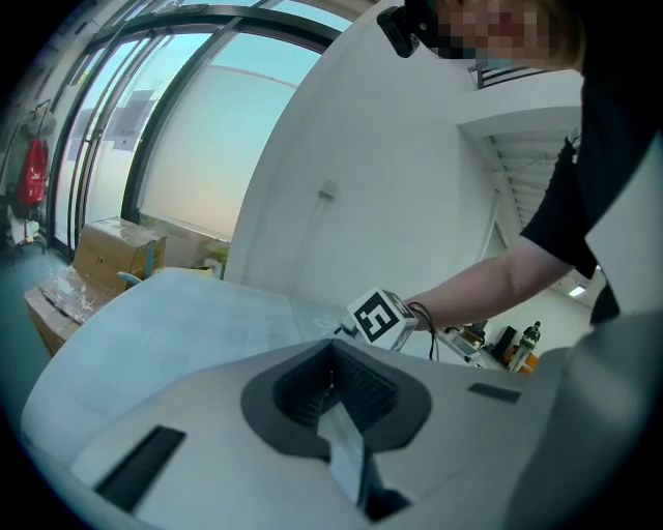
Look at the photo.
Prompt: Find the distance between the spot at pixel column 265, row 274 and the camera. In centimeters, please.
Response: 79.2 cm

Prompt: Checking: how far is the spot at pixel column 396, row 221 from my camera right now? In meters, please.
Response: 0.951 m

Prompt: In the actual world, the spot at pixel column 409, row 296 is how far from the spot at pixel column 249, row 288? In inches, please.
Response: 47.0 in

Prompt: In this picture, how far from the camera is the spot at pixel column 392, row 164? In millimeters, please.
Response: 823 mm

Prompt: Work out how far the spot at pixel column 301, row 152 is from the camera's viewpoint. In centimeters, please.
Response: 66.6 cm

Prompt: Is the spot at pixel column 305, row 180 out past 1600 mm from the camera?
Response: No

